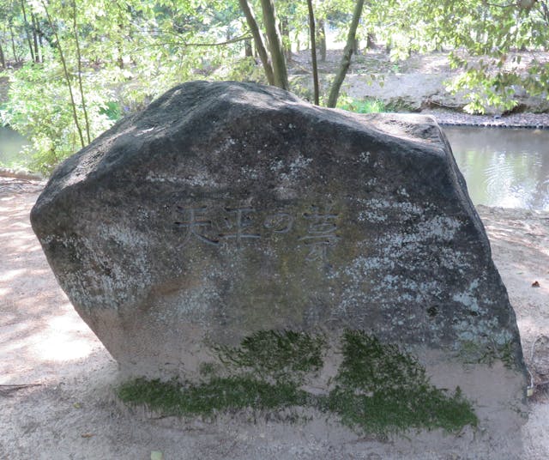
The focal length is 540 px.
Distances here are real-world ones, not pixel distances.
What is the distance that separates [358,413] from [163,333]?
1020mm

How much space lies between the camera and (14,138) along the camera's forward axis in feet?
56.5

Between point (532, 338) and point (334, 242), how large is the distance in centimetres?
204

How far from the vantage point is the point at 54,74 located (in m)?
8.02

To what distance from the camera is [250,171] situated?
2398mm

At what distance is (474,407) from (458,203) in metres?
1.00

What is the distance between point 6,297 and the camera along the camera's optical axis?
4520 millimetres

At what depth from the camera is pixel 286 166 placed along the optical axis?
2385mm

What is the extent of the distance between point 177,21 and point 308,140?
5.91 meters

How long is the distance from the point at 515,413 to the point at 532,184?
31.6 ft

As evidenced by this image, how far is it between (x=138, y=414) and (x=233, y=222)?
1.14 metres

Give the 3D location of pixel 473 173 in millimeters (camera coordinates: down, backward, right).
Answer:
(-1265, -12219, 4471)

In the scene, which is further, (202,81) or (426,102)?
(426,102)

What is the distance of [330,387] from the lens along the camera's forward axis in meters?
2.63

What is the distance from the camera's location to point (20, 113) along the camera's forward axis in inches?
341

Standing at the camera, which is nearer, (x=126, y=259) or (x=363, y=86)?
(x=126, y=259)

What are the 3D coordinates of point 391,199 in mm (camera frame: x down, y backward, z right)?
(-133, -2363, 510)

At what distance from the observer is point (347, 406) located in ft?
8.58

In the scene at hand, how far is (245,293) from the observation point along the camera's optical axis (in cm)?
255

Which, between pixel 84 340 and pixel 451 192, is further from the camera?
pixel 84 340

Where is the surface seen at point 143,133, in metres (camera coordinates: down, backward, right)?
(-0.45, -2.56, -0.62)

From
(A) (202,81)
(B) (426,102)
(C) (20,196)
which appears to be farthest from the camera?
(B) (426,102)

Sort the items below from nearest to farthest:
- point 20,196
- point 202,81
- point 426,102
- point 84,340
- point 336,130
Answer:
point 336,130, point 202,81, point 84,340, point 20,196, point 426,102
